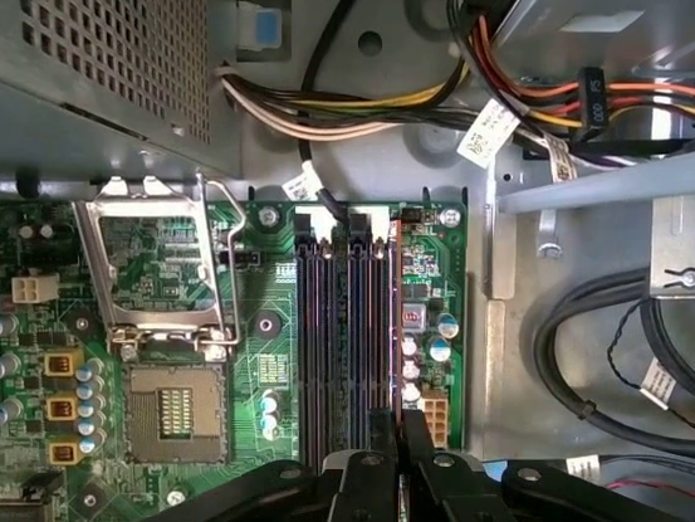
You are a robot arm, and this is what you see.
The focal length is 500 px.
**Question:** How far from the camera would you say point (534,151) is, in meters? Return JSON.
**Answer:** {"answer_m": 0.193}

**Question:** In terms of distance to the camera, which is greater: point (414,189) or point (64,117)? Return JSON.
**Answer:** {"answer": "point (414,189)"}

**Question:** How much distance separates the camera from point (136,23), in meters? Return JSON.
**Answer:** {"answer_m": 0.114}

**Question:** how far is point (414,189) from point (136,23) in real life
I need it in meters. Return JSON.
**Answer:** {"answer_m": 0.123}

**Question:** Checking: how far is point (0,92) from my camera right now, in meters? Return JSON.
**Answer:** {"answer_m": 0.073}

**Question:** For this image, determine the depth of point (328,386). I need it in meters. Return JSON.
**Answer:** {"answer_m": 0.198}

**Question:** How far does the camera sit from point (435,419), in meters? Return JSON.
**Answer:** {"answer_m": 0.192}

